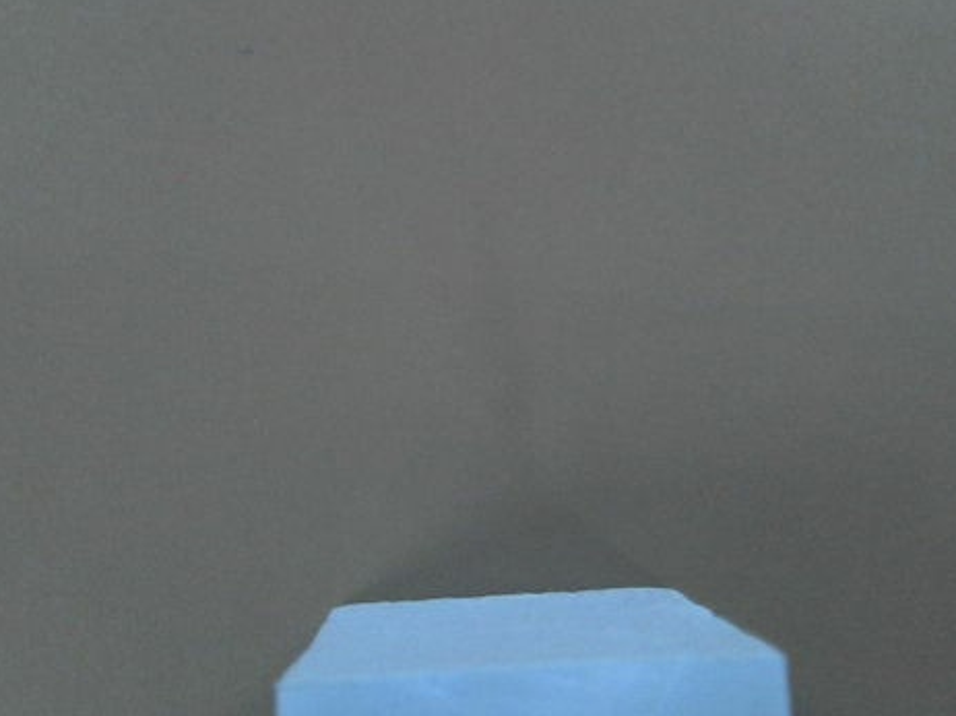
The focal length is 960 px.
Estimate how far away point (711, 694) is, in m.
0.115
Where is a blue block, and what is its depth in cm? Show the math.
Pixel: (535, 675)
Edge pixels: (290, 668), (787, 668)
Size in the image = 787 - 290 = 497 px
Actual size ~ 6.1 cm
Depth = focal length * actual size / size in the image = 960 * 6.1 / 497 = 11.8 cm
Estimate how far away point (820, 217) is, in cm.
19.0
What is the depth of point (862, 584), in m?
0.176
